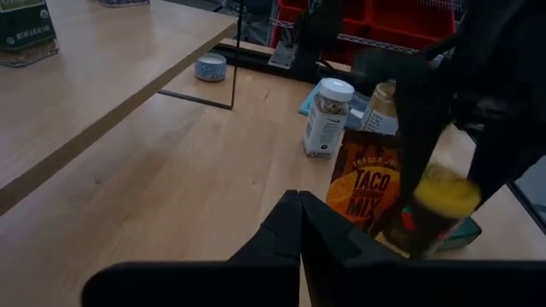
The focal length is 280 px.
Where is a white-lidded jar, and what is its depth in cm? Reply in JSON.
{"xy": [326, 120], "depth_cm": 36.8}
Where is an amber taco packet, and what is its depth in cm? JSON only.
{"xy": [367, 182], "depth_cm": 25.0}
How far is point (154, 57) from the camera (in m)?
0.234
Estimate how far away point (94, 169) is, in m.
0.315
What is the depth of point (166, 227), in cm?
27.4
